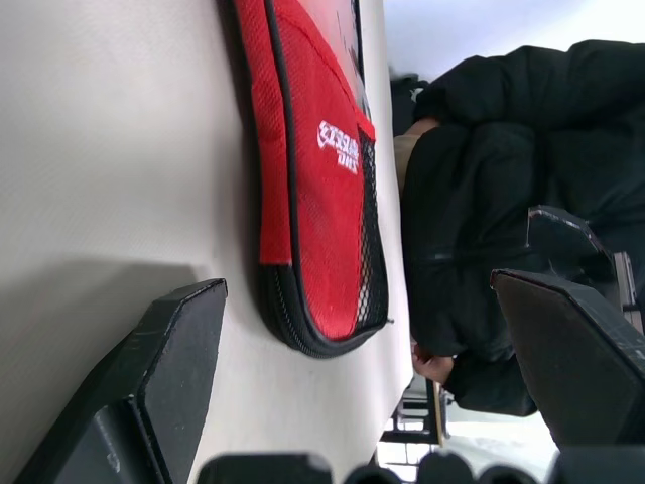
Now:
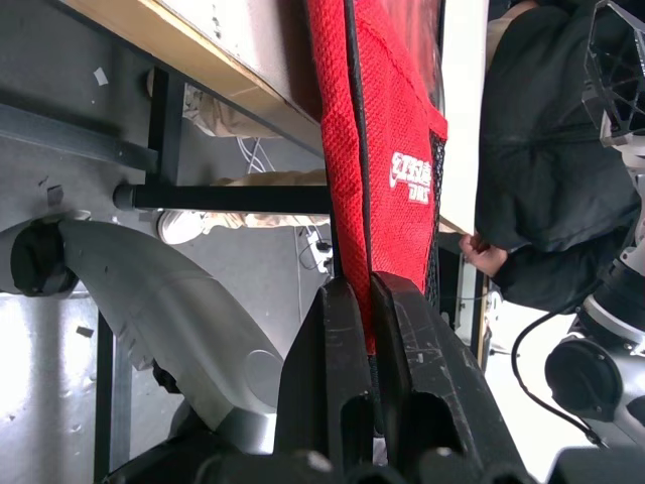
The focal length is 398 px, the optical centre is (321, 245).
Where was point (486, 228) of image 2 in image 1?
[426, 340]
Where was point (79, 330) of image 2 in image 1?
out of view
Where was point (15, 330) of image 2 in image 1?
out of view
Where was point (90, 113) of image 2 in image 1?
out of view
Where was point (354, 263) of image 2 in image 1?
moved
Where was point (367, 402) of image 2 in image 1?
on the gripper
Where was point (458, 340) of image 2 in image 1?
on the gripper
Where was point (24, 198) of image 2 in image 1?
out of view
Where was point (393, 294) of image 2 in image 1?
on the gripper
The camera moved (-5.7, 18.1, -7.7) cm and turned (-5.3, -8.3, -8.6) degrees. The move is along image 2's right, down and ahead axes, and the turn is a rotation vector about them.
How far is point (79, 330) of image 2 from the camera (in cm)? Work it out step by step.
Same point in image 1: out of view, so can't triangulate
Depth by eye: about 78.5 cm
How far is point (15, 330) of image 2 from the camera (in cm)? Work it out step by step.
Same point in image 1: out of view, so can't triangulate
Depth by eye: about 69.7 cm
